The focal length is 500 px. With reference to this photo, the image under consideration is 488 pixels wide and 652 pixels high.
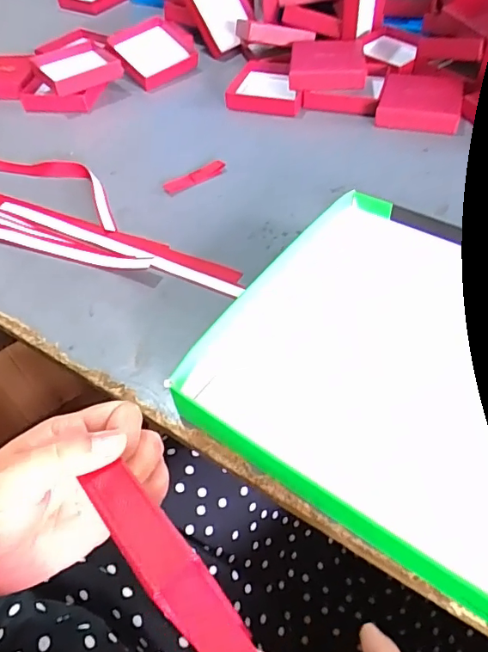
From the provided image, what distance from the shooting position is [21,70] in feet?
2.243

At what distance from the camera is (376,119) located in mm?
581

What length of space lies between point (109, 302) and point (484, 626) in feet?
1.138

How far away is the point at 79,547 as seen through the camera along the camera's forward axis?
0.875ft

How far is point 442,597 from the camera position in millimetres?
272

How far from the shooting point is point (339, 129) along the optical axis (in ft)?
1.946

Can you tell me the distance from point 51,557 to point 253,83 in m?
0.617

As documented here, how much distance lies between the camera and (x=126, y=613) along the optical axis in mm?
373

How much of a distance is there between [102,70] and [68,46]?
11.1 cm

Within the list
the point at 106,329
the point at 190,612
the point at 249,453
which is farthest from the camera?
the point at 106,329

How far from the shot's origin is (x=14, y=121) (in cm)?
66.2

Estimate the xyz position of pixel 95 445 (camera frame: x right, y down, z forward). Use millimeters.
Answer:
(-70, 56, 233)

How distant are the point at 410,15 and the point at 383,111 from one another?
27.9cm

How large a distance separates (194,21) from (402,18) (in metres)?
0.310

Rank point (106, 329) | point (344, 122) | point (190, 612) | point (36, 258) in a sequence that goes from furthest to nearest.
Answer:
point (344, 122) → point (36, 258) → point (106, 329) → point (190, 612)

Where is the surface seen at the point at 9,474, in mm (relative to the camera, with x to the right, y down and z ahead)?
(-106, 67, 223)

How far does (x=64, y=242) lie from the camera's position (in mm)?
477

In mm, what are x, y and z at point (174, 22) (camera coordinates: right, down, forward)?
(-107, -469, 768)

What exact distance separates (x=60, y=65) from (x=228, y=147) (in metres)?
0.298

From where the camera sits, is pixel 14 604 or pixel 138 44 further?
pixel 138 44

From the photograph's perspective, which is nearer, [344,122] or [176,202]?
[176,202]

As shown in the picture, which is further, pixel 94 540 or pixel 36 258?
pixel 36 258

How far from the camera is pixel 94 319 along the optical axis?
1.380 feet
